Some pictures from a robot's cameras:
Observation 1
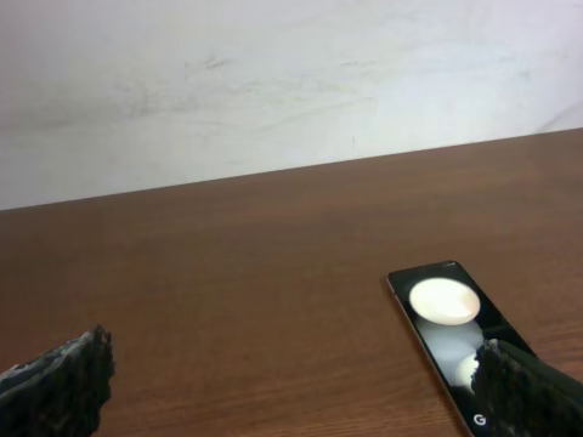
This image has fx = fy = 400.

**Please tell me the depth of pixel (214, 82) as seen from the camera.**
~54.8 centimetres

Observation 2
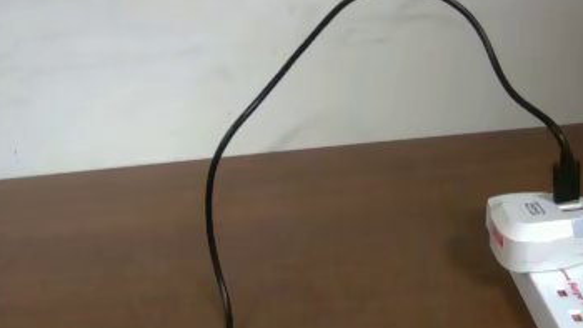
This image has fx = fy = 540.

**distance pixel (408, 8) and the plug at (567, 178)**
~28.6 centimetres

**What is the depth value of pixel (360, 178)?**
~54.1 centimetres

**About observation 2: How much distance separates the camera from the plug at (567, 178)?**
~35.0 centimetres

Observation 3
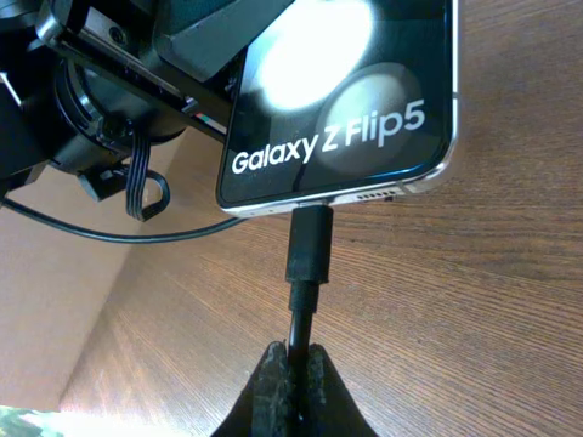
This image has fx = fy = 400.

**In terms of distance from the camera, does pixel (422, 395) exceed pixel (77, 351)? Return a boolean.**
false

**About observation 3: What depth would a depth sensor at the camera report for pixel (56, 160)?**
~21.6 centimetres

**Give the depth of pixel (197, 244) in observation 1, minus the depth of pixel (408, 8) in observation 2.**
-11.2 centimetres

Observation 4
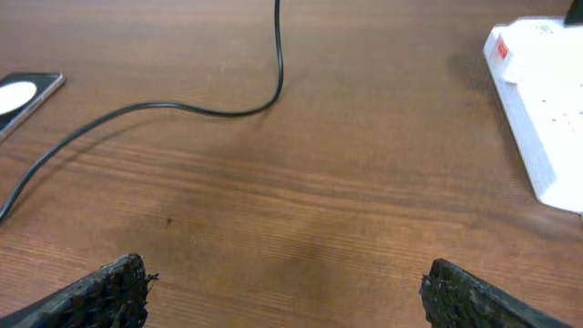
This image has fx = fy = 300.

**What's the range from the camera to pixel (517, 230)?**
~18.3 centimetres

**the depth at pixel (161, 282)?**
~17.8 centimetres

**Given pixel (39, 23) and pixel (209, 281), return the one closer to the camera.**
pixel (209, 281)

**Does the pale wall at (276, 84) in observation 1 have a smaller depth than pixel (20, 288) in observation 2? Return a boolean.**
false

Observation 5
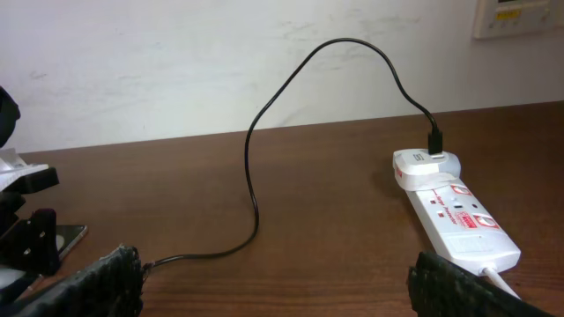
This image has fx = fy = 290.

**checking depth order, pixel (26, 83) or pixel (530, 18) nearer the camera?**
pixel (530, 18)

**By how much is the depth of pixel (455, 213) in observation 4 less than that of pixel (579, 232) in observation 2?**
14.4 centimetres

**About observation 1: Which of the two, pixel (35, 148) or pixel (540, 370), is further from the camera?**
pixel (35, 148)

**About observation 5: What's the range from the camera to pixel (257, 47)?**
~55.7 centimetres

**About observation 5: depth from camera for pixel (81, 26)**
~55.6 centimetres

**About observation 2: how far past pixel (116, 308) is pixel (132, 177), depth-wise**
~22.1 centimetres

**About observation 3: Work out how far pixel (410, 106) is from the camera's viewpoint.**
~8.6 centimetres

